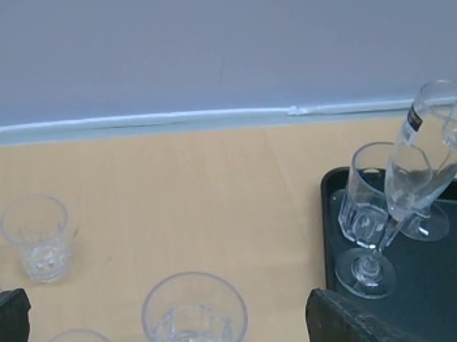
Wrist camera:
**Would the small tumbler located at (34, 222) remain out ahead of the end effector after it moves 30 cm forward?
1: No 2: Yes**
1

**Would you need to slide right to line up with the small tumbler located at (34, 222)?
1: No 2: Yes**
1

